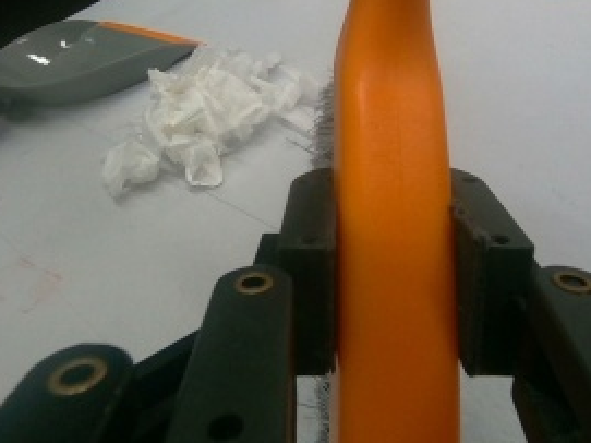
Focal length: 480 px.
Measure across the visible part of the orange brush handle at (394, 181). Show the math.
Actual span ≈ 2.1 cm
Opposite edges: (336, 181), (448, 181)
Span in the image = 448 - 336 = 112 px
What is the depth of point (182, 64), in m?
0.413
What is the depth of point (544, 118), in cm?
27.4
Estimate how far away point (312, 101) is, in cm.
33.3
